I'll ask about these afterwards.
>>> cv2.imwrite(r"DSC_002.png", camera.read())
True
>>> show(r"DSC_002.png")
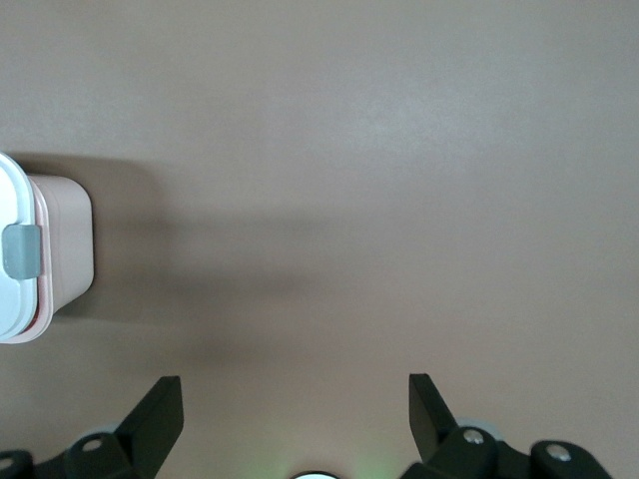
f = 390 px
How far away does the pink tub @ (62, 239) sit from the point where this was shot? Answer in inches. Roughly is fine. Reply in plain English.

Around 20 inches.

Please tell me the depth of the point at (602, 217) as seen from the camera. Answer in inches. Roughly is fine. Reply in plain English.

Depth: 22 inches.

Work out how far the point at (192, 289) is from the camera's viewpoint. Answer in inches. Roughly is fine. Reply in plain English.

The depth is 25 inches.

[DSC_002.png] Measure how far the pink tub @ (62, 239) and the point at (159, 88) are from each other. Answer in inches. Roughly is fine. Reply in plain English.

~10 inches

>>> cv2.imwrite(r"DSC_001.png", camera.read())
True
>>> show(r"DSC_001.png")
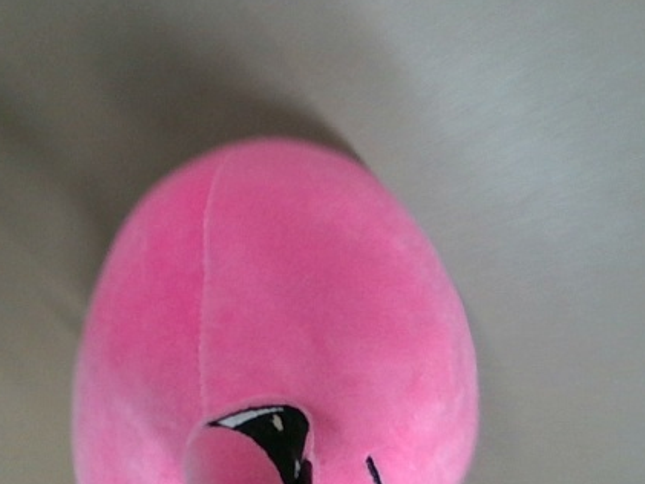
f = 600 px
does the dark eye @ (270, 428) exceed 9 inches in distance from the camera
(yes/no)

No

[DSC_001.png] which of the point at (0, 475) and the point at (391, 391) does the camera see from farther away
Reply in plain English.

The farther one is the point at (0, 475).

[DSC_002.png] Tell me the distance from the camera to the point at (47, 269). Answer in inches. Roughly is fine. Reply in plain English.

It's about 19 inches away.

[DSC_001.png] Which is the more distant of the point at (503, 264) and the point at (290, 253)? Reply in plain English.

Farther: the point at (503, 264)

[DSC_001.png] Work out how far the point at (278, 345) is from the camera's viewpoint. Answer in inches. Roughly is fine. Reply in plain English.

I'd say 8 inches.

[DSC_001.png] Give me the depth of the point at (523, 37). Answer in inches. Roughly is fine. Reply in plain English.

I'd say 10 inches.

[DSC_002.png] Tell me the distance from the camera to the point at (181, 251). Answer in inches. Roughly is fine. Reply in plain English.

That's 24 inches.

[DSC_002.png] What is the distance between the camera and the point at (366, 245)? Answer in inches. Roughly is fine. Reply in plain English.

The point at (366, 245) sits about 24 inches away.

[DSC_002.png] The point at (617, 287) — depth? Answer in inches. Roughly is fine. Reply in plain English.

About 23 inches.

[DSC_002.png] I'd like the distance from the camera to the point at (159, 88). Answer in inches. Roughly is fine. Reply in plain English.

About 22 inches.

